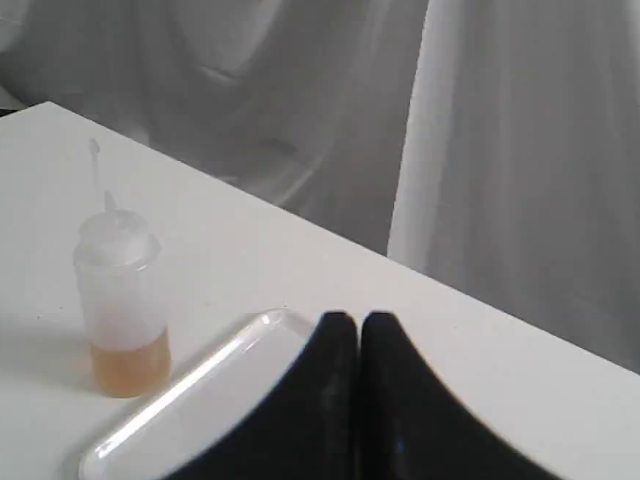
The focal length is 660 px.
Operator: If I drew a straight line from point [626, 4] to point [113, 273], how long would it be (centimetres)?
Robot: 104.1 centimetres
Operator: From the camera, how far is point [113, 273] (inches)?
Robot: 22.3 inches
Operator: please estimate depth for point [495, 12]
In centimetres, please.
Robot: 133.5 centimetres
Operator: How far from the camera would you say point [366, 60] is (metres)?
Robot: 1.548 metres
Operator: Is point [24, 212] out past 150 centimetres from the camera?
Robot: no
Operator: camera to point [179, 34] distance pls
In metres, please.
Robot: 2.043 metres
